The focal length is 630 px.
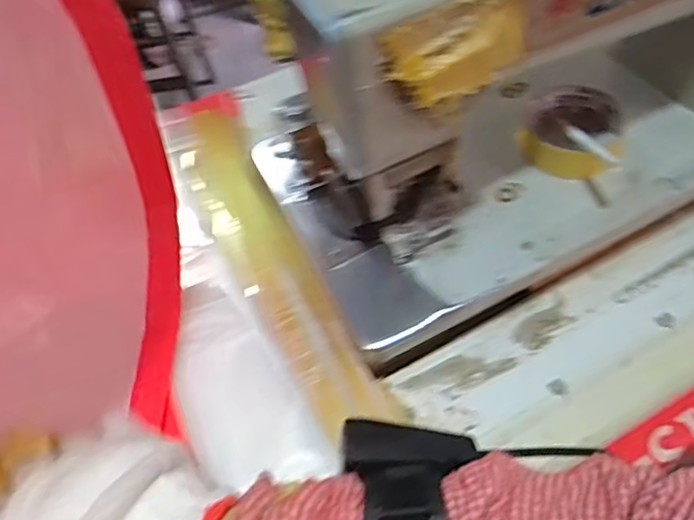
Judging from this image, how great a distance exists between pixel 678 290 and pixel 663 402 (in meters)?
0.096

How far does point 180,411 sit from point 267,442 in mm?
63

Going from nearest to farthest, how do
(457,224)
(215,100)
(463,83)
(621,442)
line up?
(463,83)
(621,442)
(457,224)
(215,100)

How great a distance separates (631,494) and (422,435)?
0.380ft

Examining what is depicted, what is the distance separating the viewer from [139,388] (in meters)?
0.436

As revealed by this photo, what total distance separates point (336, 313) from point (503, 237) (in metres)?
0.136

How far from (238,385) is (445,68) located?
0.251 meters

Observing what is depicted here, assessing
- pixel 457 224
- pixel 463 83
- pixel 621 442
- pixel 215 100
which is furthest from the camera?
pixel 215 100

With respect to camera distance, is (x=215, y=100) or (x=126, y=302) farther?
(x=215, y=100)

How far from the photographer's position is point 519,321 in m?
0.477

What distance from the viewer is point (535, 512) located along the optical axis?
265mm

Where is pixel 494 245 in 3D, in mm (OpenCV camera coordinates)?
(109, -11, 457)

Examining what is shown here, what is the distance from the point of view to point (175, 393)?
17.22 inches

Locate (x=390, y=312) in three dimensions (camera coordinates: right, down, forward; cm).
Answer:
(3.2, 3.6, 44.6)

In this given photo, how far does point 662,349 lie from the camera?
0.446 m

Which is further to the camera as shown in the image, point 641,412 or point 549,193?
point 549,193

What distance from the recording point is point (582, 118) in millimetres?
520

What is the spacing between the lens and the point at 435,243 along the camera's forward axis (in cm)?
46.4

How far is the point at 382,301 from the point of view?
1.478 ft

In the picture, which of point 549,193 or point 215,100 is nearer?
point 549,193

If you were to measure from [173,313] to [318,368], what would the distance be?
0.383 ft

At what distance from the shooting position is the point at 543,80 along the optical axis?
571 mm

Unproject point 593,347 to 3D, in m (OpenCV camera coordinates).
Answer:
(0.182, 0.064, 0.456)
